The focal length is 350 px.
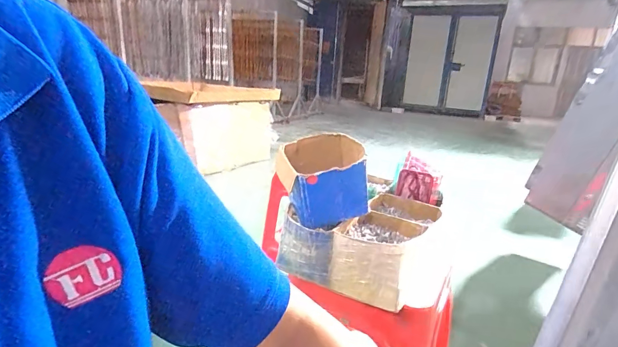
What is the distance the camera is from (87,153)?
0.189 metres

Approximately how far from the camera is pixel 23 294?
165mm

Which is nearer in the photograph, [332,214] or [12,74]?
[12,74]

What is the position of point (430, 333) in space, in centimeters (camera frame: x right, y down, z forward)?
(21.7, 28.6, 61.2)

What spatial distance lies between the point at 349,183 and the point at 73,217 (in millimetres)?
465

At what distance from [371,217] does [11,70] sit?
0.605 meters

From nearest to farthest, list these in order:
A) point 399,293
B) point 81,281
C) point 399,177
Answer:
point 81,281 < point 399,293 < point 399,177

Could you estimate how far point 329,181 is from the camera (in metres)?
0.596

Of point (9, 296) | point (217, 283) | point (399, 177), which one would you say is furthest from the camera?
point (399, 177)

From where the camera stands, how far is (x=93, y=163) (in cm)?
19.0

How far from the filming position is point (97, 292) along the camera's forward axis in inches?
7.38

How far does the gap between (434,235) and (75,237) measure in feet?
1.963

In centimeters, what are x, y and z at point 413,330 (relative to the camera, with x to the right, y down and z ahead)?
(18.3, 27.3, 59.9)

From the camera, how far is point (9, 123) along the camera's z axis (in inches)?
6.66

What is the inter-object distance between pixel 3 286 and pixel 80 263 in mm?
31

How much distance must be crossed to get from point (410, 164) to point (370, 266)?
1.170 ft

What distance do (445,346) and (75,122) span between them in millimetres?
926

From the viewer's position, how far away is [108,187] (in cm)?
19.4

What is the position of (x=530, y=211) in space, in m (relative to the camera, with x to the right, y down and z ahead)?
(1.379, 0.241, 2.123)

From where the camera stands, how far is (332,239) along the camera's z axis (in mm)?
590

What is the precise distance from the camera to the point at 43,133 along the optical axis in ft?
0.583

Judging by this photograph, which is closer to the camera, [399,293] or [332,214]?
[399,293]
